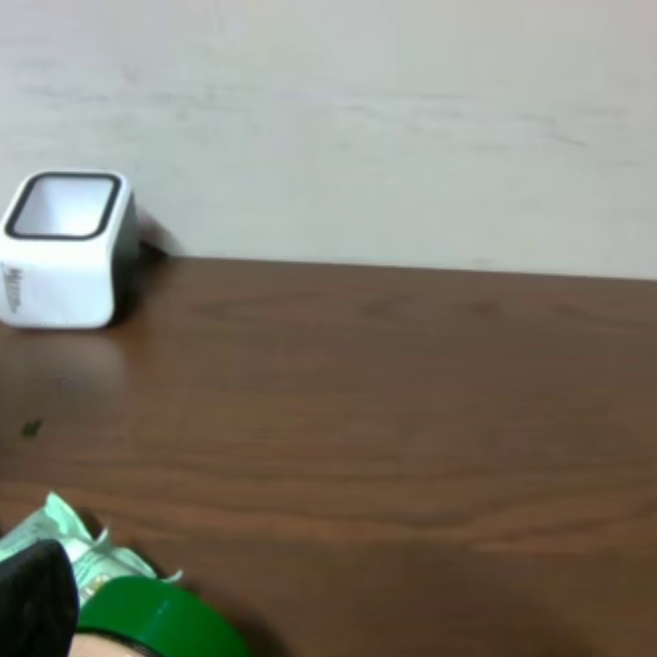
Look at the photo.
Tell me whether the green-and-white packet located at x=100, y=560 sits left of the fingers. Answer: Yes
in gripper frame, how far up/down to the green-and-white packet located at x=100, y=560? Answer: 115 mm down
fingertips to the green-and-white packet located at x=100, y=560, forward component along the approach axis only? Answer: 134 mm
